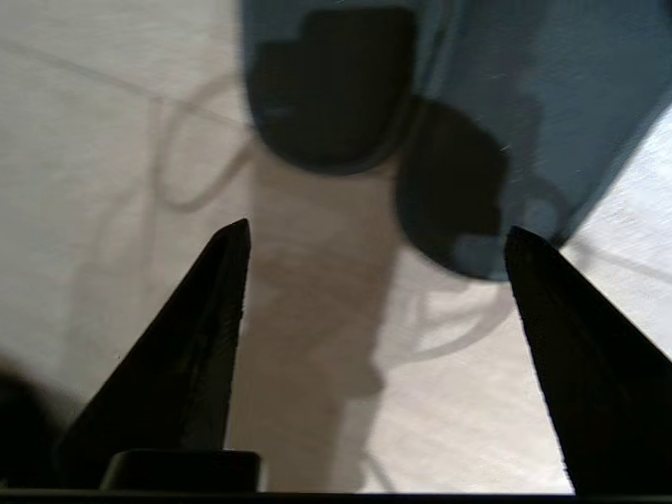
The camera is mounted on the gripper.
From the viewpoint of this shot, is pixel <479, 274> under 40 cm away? Yep
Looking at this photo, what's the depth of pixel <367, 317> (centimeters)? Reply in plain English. In this image, the depth of pixel <367, 317> is roughly 24.3 cm.
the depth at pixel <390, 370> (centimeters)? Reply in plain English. The distance from the camera to pixel <390, 370> is 25.8 cm.
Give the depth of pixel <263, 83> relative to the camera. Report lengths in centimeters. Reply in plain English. Pixel <263, 83> sits 19.0 cm from the camera.
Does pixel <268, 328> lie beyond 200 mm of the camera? Yep
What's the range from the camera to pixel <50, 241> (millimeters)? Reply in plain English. Along the camera's viewing axis, pixel <50, 241> is 274 mm out.
